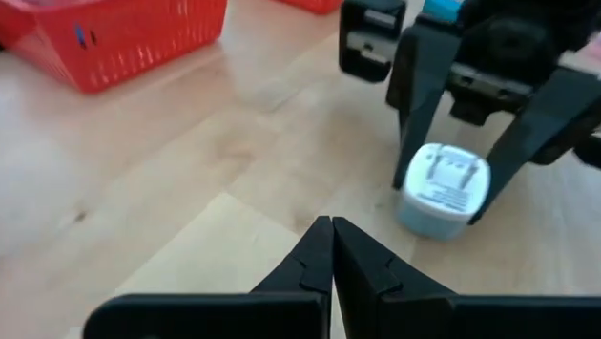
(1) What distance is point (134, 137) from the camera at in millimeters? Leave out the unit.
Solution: 172
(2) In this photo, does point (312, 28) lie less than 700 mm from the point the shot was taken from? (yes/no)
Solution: Yes
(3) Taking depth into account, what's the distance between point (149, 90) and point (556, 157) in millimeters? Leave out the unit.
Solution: 243
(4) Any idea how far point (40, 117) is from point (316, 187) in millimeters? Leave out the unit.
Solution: 160
